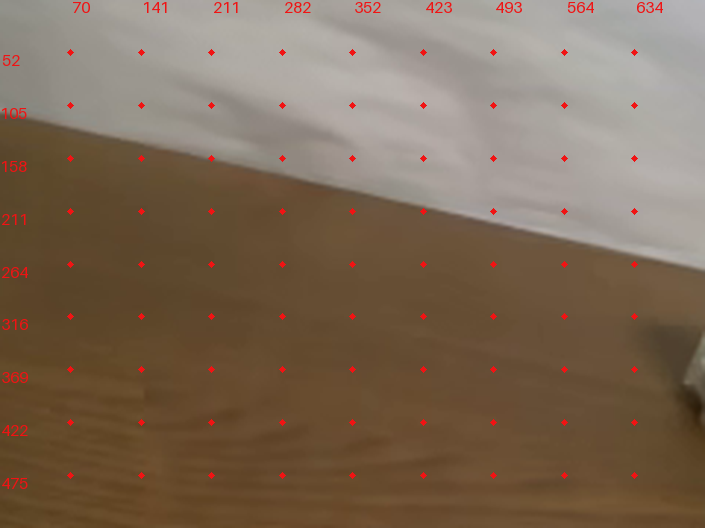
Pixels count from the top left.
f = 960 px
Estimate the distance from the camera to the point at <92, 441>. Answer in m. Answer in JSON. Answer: {"answer_m": 0.37}
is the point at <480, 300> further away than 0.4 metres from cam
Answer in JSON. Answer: {"answer": true}
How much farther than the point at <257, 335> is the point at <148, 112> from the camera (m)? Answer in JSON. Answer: {"answer_m": 0.17}
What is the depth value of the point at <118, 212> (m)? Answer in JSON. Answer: {"answer_m": 0.55}
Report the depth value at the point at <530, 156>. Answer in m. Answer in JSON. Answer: {"answer_m": 0.62}
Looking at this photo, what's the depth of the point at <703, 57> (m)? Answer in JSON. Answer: {"answer_m": 0.59}
